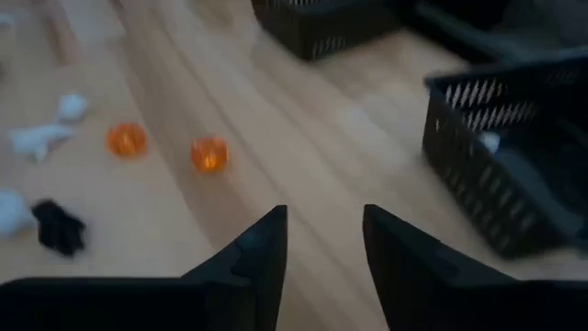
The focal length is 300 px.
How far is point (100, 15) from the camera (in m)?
0.30
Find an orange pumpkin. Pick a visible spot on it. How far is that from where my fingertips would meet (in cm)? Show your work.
Where the fingertips would meet: at (326, 217), depth ≈ 10.9 cm
Orange pumpkin: at (209, 152), depth ≈ 18.7 cm
Ahead = object depth − fingertip depth = 18.7 − 10.9 = 7.8 cm
Right of the fingertips ≈ -6.6 cm
Down from the fingertips ≈ -2.8 cm
Total distance = √(ahead² + right² + down²) = √(7.8² + (-6.6)² + (-2.8)²) = 10.6 cm
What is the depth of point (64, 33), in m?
0.28
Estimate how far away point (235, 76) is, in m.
0.25
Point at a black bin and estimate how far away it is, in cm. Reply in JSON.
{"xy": [517, 183], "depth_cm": 13.3}
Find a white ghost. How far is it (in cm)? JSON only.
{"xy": [33, 139], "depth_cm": 18.7}
